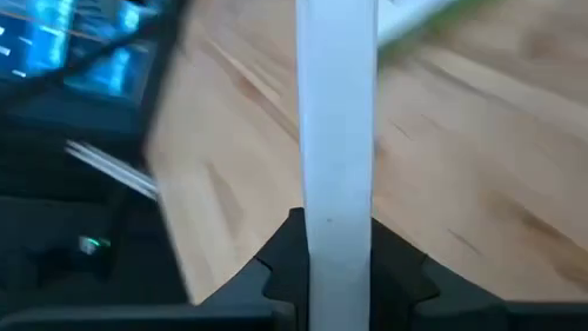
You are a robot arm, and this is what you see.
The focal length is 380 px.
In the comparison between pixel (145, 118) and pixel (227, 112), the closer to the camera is pixel (227, 112).
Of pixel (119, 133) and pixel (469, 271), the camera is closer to pixel (469, 271).
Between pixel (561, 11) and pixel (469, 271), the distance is 11 centimeters.
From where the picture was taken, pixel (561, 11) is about 15 centimeters away.
